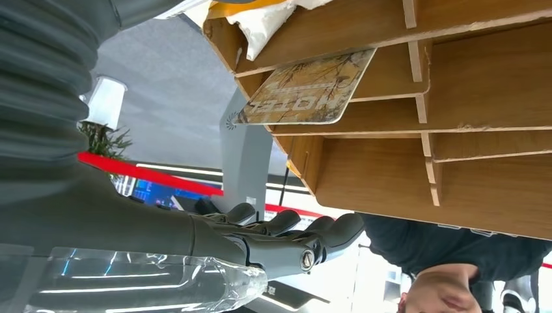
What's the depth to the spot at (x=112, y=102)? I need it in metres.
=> 2.727 m or so.
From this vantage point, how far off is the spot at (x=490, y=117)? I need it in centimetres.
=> I'd estimate 12.9 cm.
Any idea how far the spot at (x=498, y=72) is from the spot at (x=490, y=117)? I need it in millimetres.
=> Somewhere around 24 mm.
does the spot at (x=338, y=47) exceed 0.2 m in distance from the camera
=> No.
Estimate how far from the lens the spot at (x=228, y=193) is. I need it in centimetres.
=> About 125.9 cm.
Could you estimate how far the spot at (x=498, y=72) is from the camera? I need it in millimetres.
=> Roughly 133 mm from the viewpoint.
